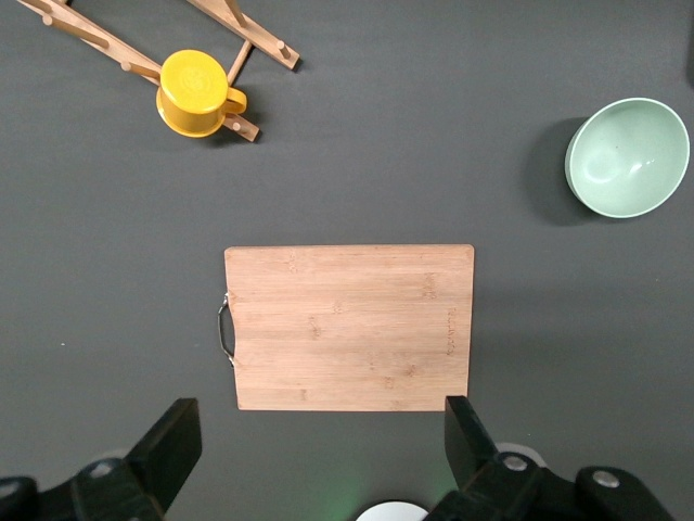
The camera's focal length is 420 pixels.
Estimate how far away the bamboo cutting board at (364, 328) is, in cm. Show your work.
True span ≈ 32.5 cm
Edges: (234, 328), (470, 328)
Span in pixels = 470 − 234 = 236 px
Distance from the camera = focal length × true span / span in pixels = 420 × 32.5 / 236 = 57.8 cm
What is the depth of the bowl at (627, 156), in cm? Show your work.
True span ≈ 13.0 cm
Edges: (589, 118), (668, 197)
Span in pixels = √((668 − 589)² + (197 − 118)²) = 112 px
Distance from the camera = focal length × true span / span in pixels = 420 × 13.0 / 112 = 48.8 cm
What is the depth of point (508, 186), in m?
0.544
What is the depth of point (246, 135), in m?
0.524
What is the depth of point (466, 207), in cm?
55.1
